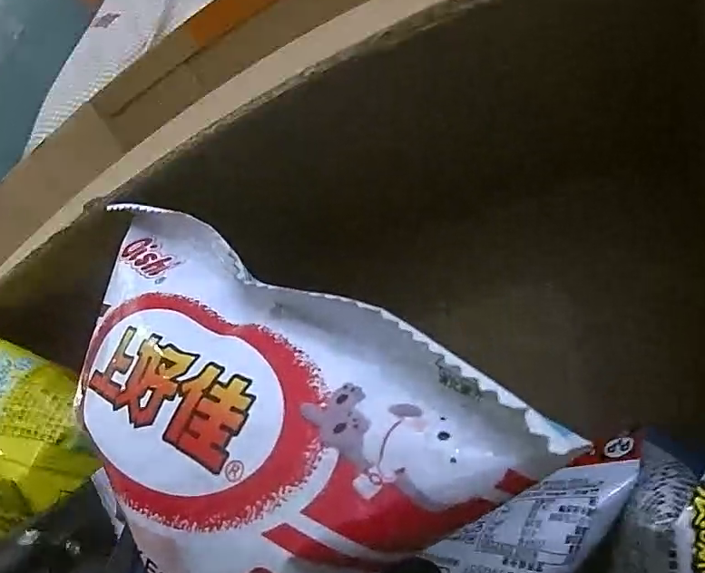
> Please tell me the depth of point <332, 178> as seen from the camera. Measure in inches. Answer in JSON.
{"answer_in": 5.9}
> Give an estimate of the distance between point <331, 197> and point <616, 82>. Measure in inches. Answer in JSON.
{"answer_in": 3.4}
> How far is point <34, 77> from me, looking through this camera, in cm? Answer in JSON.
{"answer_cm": 55.0}
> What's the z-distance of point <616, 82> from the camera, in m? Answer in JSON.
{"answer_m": 0.119}
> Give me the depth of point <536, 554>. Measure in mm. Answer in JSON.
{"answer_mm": 108}
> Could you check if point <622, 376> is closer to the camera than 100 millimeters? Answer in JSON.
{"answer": false}
